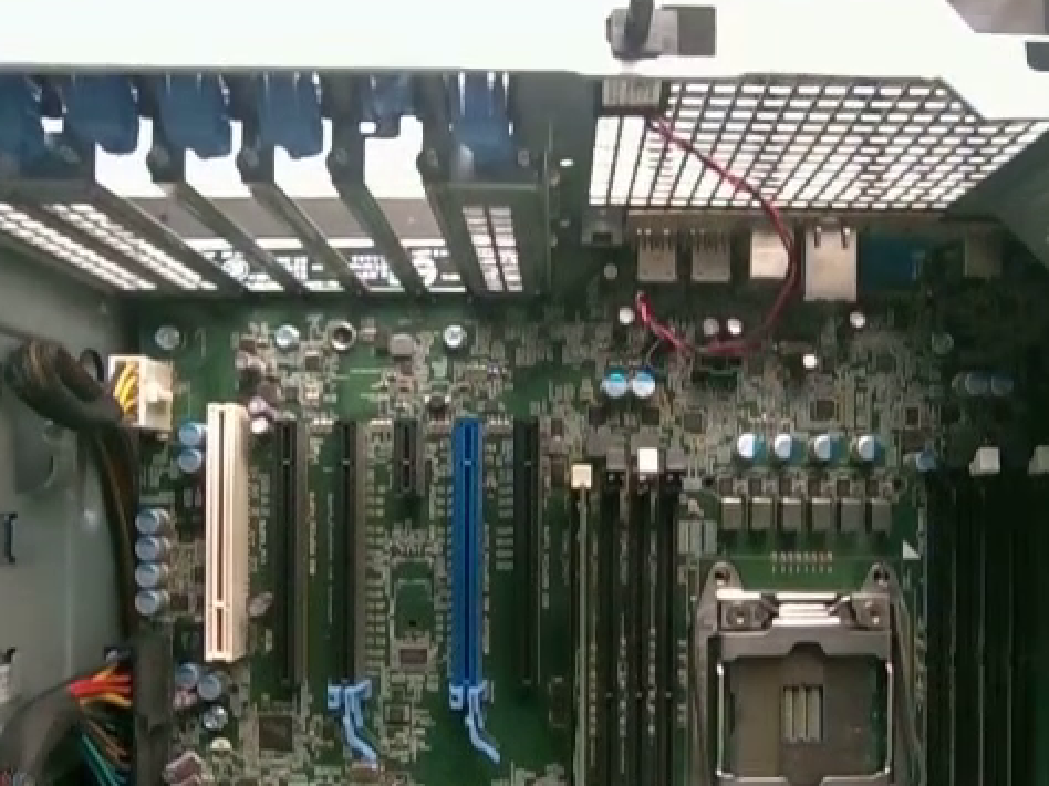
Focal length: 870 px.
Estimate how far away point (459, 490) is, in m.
0.295
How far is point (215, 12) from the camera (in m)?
0.153
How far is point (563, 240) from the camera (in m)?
0.289
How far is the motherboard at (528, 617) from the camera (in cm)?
30.4
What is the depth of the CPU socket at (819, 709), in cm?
30.7
